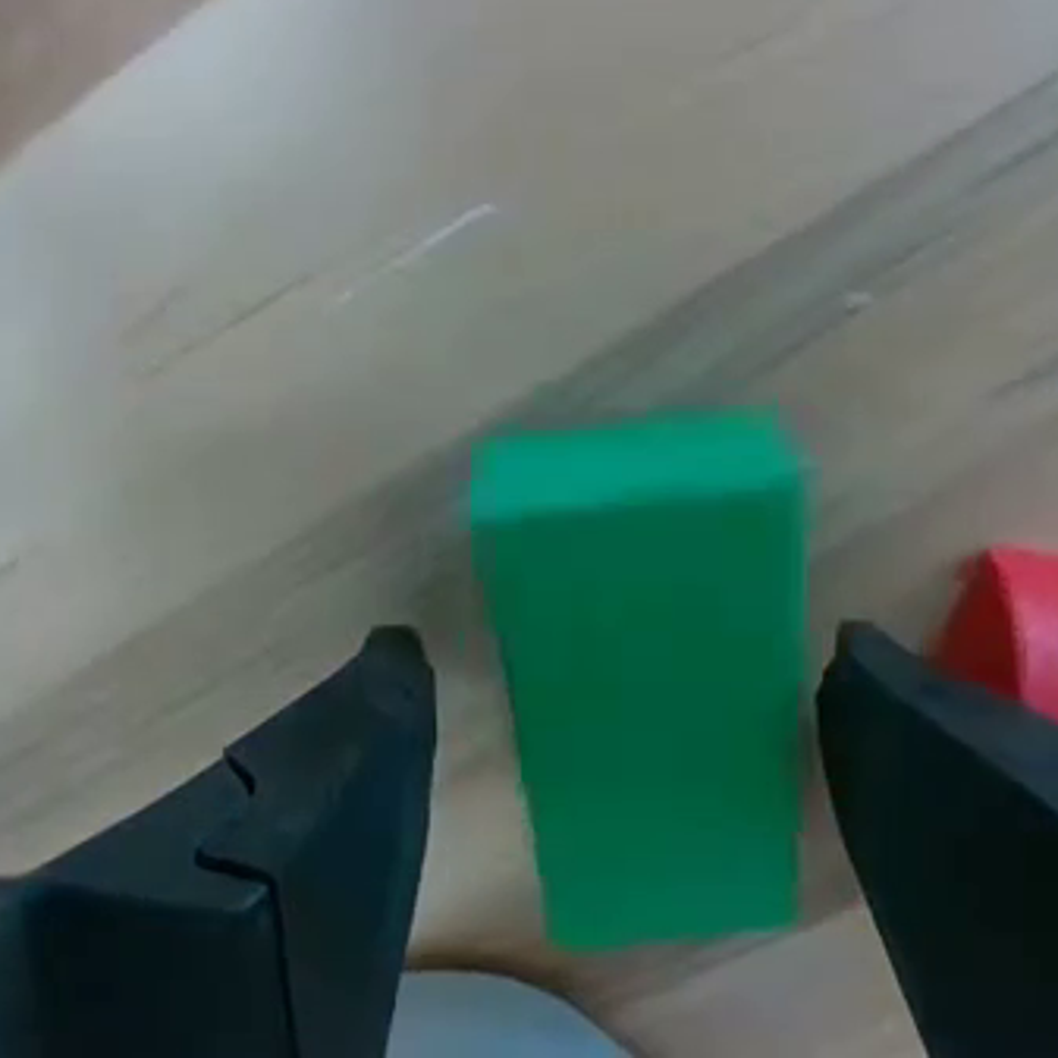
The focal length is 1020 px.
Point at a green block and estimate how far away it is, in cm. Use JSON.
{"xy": [642, 513], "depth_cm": 8.8}
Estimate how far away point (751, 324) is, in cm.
9.7
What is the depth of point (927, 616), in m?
0.11
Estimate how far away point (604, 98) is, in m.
0.09
